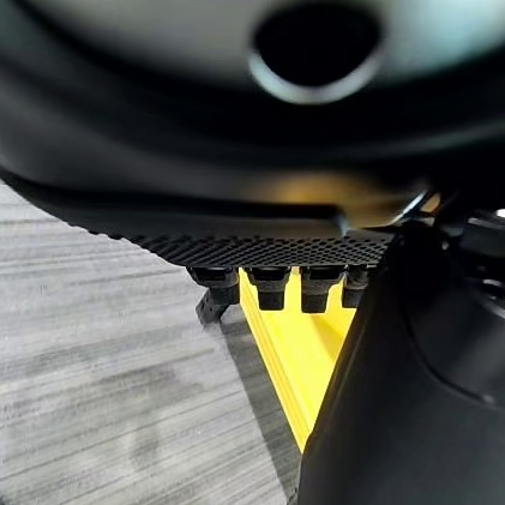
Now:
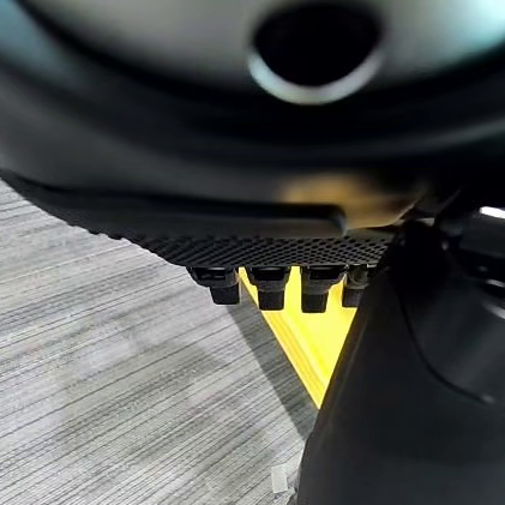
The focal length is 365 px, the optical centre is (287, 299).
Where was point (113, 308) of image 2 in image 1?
[133, 362]
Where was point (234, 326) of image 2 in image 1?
[240, 392]
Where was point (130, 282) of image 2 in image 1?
[152, 339]
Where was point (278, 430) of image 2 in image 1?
[269, 503]
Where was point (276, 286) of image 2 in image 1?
on the gripper
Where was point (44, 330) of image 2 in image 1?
[68, 376]
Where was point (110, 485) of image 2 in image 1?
out of view
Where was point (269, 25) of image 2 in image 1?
on the gripper
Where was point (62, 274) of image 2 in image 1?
[94, 324]
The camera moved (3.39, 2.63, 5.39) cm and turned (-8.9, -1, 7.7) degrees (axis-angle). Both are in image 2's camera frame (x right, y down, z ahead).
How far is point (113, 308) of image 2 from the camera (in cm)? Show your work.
Same point in image 1: (133, 362)
Lens distortion: small
Corrected for the turn = (133, 362) rotated by (8.9, 1, -7.7) degrees = (149, 324)
Parallax in x = 149 - 113 = 36 px
Pixels from centre = 149 - 287 = -138 px
Depth = (focal length · move right - pixels from centre · move ahead) / parallax = (365 · 3.39 - (-138) · 5.39) / 36 = (1237.35 - (-743.82)) / 36 = 1981.17 / 36 = 55.0 cm
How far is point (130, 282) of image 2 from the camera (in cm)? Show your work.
Same point in image 1: (152, 339)
Lens distortion: small
Corrected for the turn = (152, 339) rotated by (8.9, 1, -7.7) degrees = (163, 299)
Parallax in x = 163 - 130 = 33 px
Pixels from centre = 163 - 287 = -124 px
Depth = (focal length · move right - pixels from centre · move ahead) / parallax = (365 · 3.39 - (-124) · 5.39) / 33 = (1237.35 - (-668.36)) / 33 = 1905.71 / 33 = 57.7 cm
